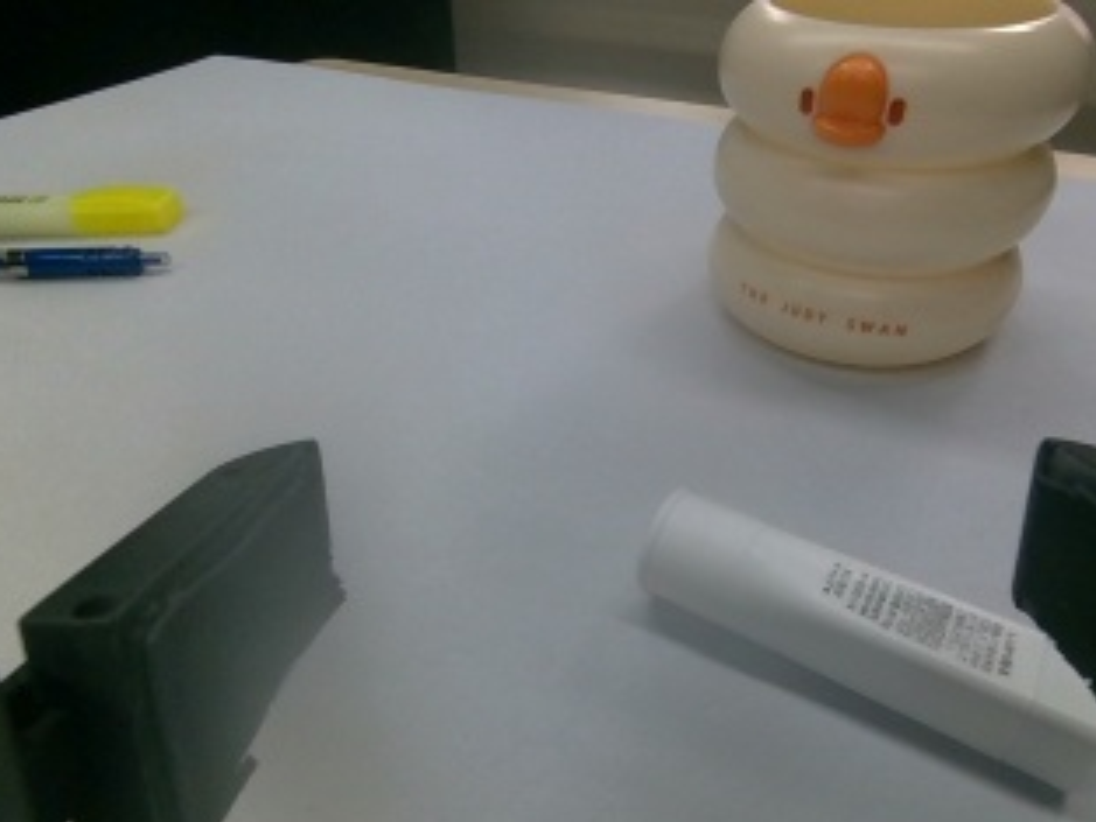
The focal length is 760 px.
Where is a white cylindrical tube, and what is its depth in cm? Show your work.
Position in the image: (968, 673)
Edge pixels: (855, 687), (905, 583)
Span in the image = √((905 - 855)² + (687 - 583)²) = 115 px
Physical span ≈ 2.2 cm
Distance = focal length × physical span / span in the image = 760 × 2.2 / 115 = 14.5 cm
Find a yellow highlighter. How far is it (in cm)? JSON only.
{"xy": [124, 208], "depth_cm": 33.4}
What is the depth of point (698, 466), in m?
0.21
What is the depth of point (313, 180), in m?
0.38
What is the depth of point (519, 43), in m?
1.65
